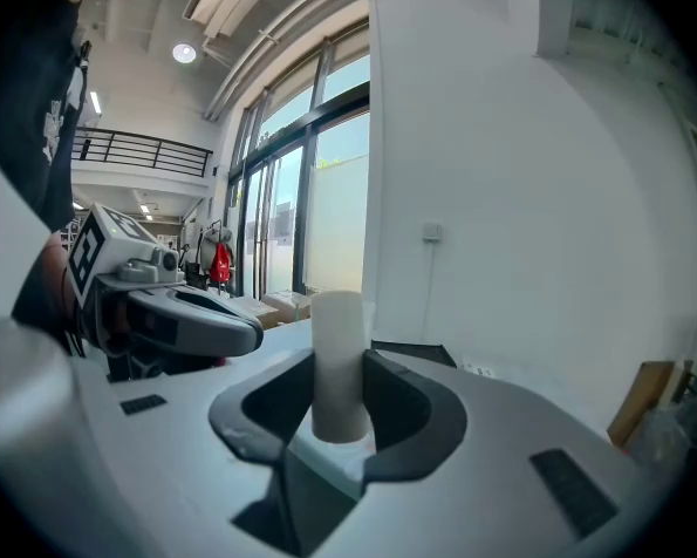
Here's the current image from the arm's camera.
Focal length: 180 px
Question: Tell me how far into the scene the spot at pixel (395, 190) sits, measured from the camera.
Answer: 3.0 ft.

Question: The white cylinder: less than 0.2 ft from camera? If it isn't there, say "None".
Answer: No.

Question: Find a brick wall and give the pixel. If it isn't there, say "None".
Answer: None

